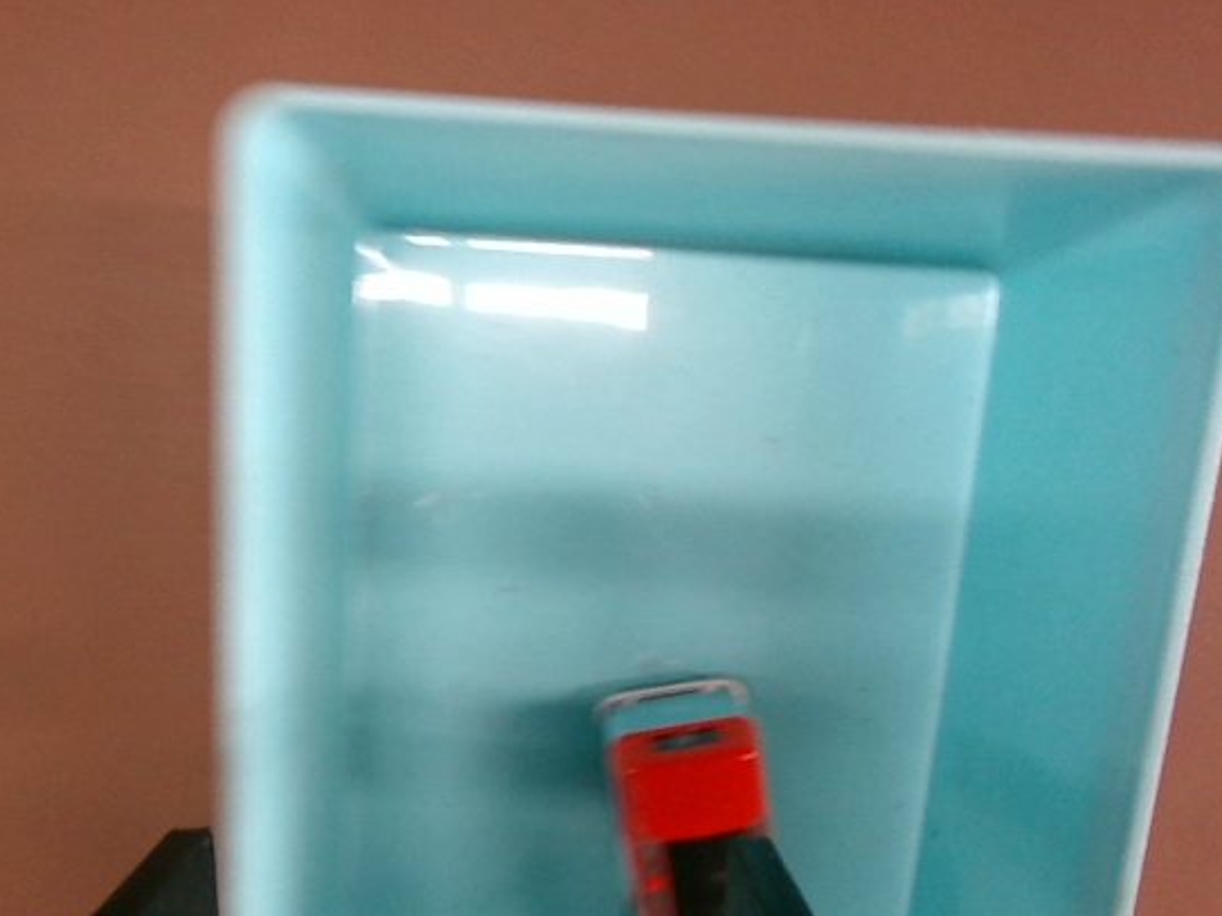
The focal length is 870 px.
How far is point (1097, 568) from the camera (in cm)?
25.1
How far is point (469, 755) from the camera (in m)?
0.33
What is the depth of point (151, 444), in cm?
30.6
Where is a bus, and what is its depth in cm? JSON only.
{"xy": [685, 865], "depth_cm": 26.7}
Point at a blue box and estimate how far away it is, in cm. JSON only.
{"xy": [298, 563], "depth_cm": 25.7}
